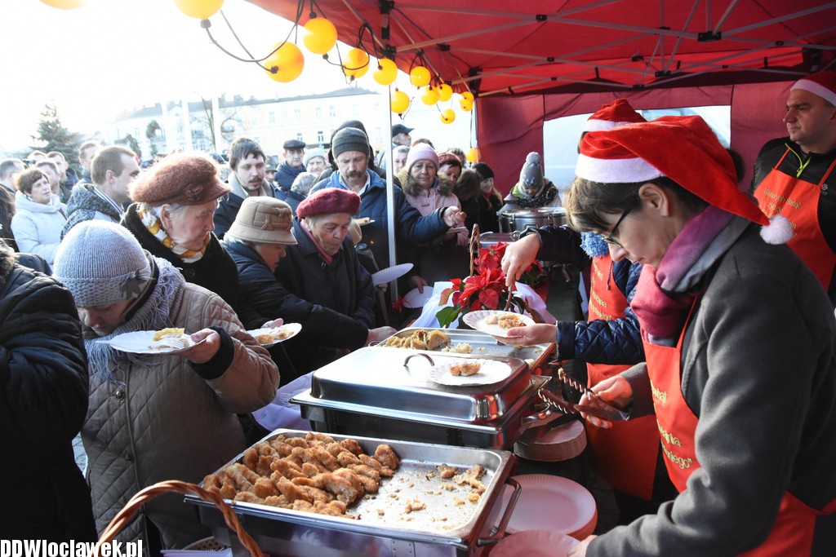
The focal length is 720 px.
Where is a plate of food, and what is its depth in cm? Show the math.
Position in the image: (153, 342)
Endpoints: (99, 342), (202, 341)
Apparent size = √((202 - 99)² + (342 - 341)²) = 103 px
Physical size ≈ 21.8 cm
Distance from the camera = focal length · physical size / apparent size = 720 · 21.8 / 103 = 152.4 cm
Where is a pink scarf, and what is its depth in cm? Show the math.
Position in the image: (679, 277)
Endpoints: (647, 334), (716, 207)
Apparent size = √((716 - 647)² + (334 - 207)²) = 145 px
Physical size ≈ 23.6 cm
Distance from the camera = focal length · physical size / apparent size = 720 · 23.6 / 145 = 117.2 cm
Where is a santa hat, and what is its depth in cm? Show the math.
Position in the image: (675, 163)
Endpoints: (589, 133), (791, 227)
Apparent size = √((791 - 589)² + (227 - 133)²) = 223 px
Physical size ≈ 35.8 cm
Distance from the camera = focal length · physical size / apparent size = 720 · 35.8 / 223 = 115.6 cm
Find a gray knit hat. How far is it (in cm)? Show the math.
Position in the image: (101, 264)
Endpoints: (58, 249), (149, 280)
Apparent size = √((149 - 58)² + (280 - 249)²) = 96 px
Physical size ≈ 21.4 cm
Distance from the camera = focal length · physical size / apparent size = 720 · 21.4 / 96 = 160.5 cm
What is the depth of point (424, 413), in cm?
162.6
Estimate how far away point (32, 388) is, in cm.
136.2
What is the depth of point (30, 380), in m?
1.36
